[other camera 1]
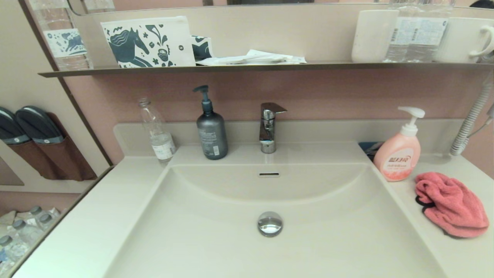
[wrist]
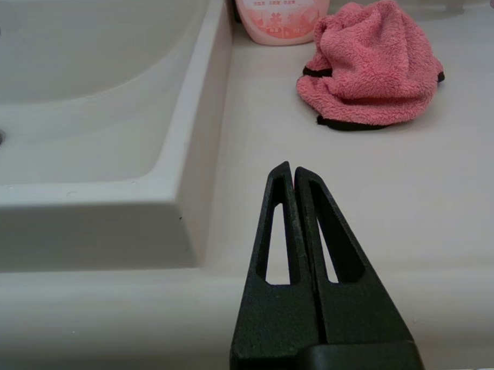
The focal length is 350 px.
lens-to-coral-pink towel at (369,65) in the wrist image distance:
28.3 cm.
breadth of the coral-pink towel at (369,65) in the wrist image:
12.1 cm.
